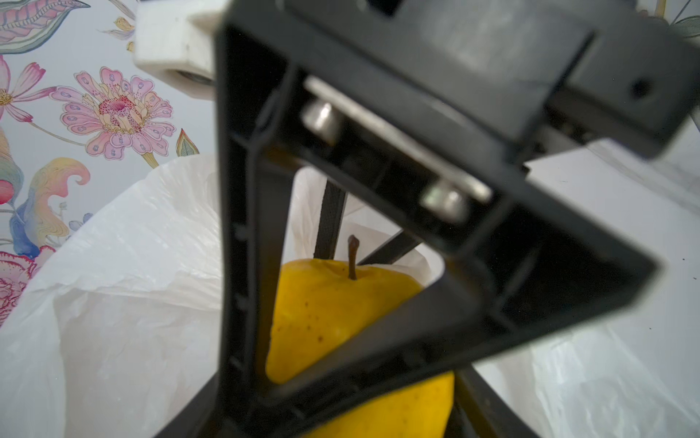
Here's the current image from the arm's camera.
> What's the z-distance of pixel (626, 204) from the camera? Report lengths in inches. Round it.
about 12 inches
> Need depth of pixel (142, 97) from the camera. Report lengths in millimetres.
about 447 millimetres
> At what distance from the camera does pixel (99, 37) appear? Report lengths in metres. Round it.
about 0.40 metres
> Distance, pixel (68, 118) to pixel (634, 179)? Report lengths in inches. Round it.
about 33 inches
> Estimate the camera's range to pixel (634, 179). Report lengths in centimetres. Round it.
about 33 centimetres
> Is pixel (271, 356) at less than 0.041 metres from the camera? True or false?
false
